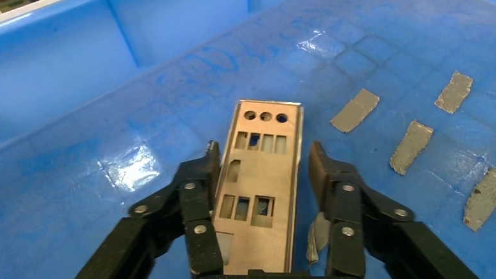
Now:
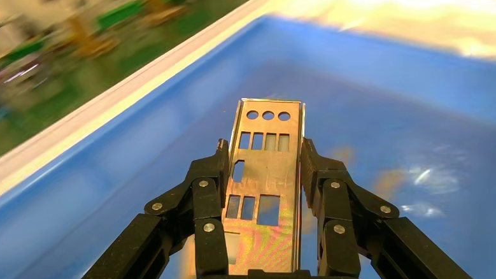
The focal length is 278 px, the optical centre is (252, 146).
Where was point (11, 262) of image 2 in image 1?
[44, 108]
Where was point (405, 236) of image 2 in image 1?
on the gripper
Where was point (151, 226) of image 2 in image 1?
on the gripper
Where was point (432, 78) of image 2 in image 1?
out of view
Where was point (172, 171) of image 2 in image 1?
[246, 53]
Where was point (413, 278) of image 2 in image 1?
on the gripper
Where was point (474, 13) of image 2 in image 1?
out of view
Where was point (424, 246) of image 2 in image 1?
on the gripper
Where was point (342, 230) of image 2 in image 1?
on the gripper
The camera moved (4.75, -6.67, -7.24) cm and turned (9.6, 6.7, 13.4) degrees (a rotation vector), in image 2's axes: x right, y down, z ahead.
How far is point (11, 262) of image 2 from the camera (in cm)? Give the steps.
Match in image 1: (44, 108)
Lens distortion: small
With the camera's turn undone = (44, 108) rotated by (-9.6, -6.7, -13.4) degrees = (-11, 212)
Disparity in y = 212 - 262 = -50 px
Pixels from centre = 212 - 146 = 66 px
Depth = (focal length · move down - pixels from centre · move ahead) / disparity = (278 · (-6.67) - 66 · (-7.24)) / (-50) = (-1854.26 - (-477.84)) / (-50) = -1376.42 / (-50) = 27.5 cm
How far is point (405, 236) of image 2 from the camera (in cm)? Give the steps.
Match in image 1: it moves with the camera, so can't triangulate
Depth by eye ≈ 9.3 cm
